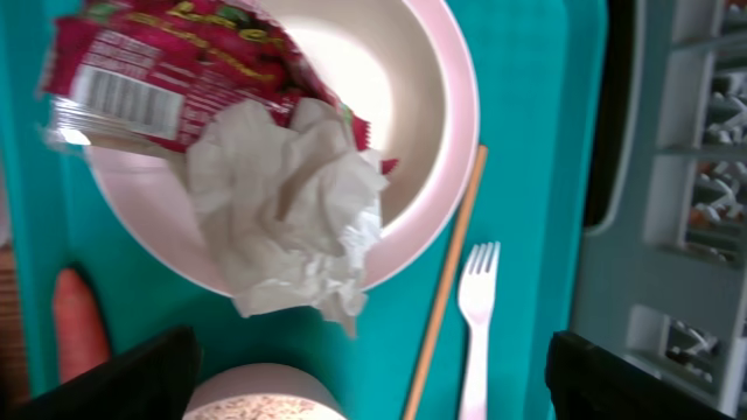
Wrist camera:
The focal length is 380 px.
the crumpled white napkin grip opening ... 2.8 in
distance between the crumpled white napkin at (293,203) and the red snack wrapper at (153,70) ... 2.4 in
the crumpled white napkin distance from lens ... 4.9 in
